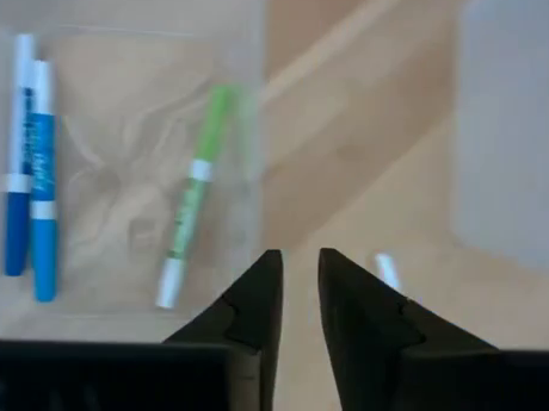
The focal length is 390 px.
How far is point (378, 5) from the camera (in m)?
0.263
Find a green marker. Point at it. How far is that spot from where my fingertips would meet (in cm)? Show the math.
Where the fingertips would meet: pixel (289, 267), depth ≈ 11.0 cm
Green marker: pixel (193, 197), depth ≈ 22.9 cm
Forward = object depth - fingertip depth = 22.9 - 11.0 = 11.9 cm
Right of the fingertips ≈ -4.6 cm
Down from the fingertips ≈ -2.1 cm
Total distance = √(forward² + right² + down²) = √(11.9² + (-4.6)² + (-2.1)²) = 12.9 cm
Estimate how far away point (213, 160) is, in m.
0.236
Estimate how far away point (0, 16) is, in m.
0.225
